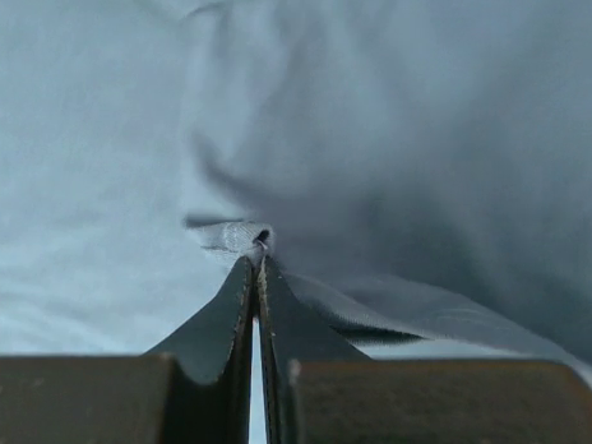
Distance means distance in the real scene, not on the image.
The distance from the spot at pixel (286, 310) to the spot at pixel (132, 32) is 0.13 m.
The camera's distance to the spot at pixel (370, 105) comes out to 0.16 m.
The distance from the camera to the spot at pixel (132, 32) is 0.17 m.
